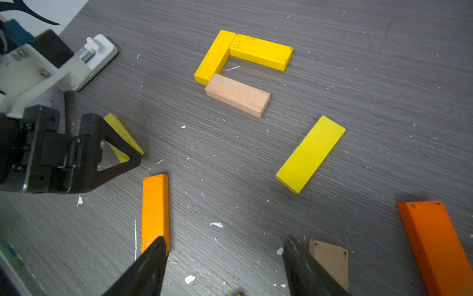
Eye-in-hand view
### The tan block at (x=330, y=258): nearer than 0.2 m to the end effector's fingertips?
Yes

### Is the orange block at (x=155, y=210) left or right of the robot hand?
Left, judging by the image.

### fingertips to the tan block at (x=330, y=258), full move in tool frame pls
The fingertips will meet the tan block at (x=330, y=258) after a gripper-frame move of 0.094 m right, 0.065 m down and 0.033 m forward.

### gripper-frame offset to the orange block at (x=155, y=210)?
You'd move 0.090 m left, 0.063 m down and 0.086 m forward.

